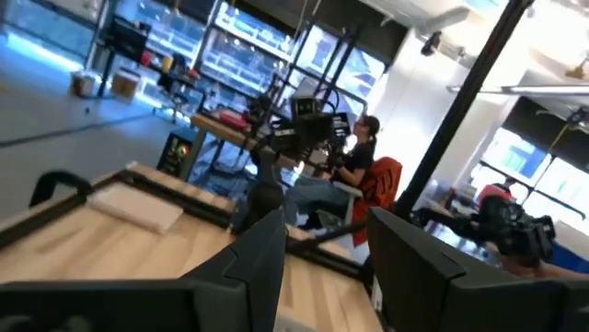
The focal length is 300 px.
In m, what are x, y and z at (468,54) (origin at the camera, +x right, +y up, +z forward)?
(2.710, 1.804, 4.673)

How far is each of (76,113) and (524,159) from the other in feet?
20.587

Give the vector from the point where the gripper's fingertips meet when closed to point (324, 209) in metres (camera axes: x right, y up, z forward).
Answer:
(0.238, -0.354, 2.644)

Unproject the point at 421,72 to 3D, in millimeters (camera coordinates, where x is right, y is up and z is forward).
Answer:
(1984, 1551, 4765)

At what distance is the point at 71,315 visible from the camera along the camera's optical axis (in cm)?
3.6

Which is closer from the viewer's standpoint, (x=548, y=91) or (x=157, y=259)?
(x=157, y=259)

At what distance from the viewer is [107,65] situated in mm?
4481

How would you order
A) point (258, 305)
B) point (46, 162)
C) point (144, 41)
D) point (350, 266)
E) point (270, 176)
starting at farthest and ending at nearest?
1. point (144, 41)
2. point (46, 162)
3. point (350, 266)
4. point (270, 176)
5. point (258, 305)

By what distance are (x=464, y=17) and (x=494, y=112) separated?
60.25 inches

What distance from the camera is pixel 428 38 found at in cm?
463.2

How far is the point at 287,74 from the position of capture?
490.9cm

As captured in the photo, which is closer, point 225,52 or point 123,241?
point 123,241

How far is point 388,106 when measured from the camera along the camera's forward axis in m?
4.886

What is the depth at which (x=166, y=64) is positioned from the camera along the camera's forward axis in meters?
4.403

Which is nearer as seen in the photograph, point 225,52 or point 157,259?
point 157,259

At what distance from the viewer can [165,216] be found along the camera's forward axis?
71.0 cm

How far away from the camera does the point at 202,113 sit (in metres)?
2.171

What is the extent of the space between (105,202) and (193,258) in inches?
9.26

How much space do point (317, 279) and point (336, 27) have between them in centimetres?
485.4

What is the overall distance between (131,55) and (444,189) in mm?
5104

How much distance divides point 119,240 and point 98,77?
16.170 ft

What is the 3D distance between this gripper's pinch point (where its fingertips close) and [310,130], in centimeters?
51.4

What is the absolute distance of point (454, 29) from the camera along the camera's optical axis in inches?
167.23

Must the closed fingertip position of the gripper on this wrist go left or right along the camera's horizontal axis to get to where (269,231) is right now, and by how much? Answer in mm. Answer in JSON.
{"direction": "left", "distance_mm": 18}

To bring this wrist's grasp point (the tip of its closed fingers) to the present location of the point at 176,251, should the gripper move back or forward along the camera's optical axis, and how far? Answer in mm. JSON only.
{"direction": "forward", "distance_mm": 522}

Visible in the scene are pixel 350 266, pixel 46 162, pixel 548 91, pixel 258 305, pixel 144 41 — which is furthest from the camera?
pixel 144 41

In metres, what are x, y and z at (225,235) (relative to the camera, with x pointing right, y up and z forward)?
(-0.190, -0.174, 0.781)
